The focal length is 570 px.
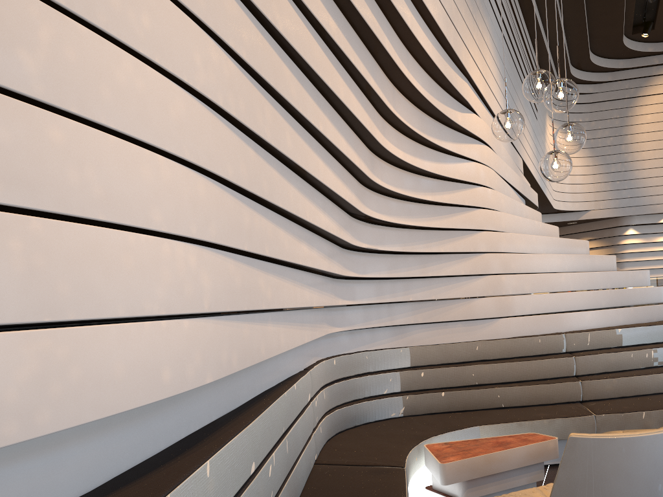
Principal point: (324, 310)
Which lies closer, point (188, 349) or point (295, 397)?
point (188, 349)

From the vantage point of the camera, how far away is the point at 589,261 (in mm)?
5688

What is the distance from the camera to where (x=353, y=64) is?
258cm

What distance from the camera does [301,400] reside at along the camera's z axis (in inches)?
112

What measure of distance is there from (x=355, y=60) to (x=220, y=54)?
124 centimetres

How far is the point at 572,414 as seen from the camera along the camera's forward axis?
4.14 metres

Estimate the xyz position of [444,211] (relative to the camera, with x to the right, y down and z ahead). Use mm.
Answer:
(914, -756, 4362)

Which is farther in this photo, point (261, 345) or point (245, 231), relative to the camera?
point (261, 345)

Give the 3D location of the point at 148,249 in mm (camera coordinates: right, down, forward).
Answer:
(-366, -126, 1186)

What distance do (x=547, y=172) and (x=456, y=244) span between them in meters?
1.49

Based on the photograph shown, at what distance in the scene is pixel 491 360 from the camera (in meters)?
4.75

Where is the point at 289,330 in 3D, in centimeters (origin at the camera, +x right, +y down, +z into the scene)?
(-15, 9, 247)

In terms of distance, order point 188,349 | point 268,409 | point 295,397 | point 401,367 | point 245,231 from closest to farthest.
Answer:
point 188,349 < point 245,231 < point 268,409 < point 295,397 < point 401,367

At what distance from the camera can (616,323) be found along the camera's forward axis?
5.31 metres

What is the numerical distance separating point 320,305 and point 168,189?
180 cm

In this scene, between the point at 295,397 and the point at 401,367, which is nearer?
the point at 295,397

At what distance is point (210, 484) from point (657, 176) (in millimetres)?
12523

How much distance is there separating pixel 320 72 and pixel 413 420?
2.75 metres

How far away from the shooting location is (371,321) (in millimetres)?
4243

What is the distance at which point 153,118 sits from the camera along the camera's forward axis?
47.7 inches

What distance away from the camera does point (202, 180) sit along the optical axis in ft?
4.70

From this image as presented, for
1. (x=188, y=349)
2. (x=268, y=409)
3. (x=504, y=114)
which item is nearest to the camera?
(x=188, y=349)

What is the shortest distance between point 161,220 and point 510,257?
13.4ft
